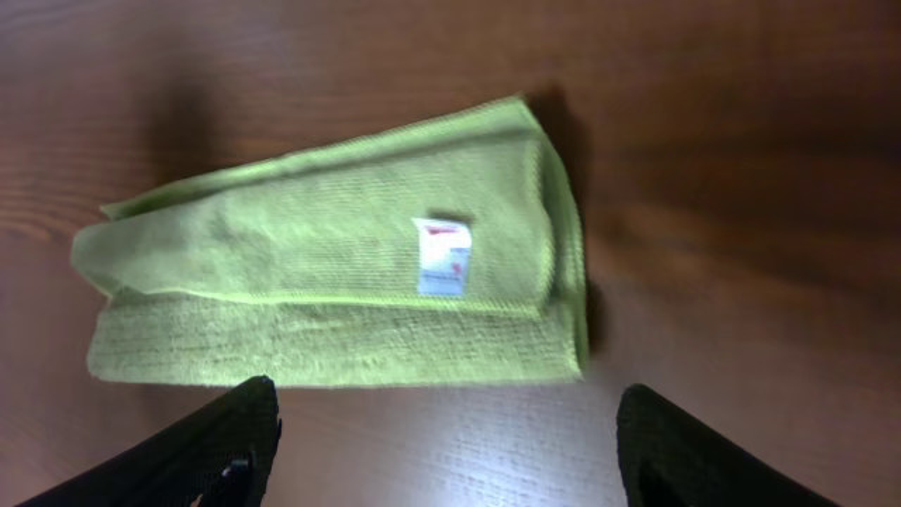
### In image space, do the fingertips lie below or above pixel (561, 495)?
Above

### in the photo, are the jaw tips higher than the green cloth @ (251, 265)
No

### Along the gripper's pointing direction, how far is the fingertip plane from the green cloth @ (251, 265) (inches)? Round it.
6 inches

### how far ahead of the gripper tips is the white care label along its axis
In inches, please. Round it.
4 inches

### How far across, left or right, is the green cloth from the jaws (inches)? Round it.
Left by 4 inches

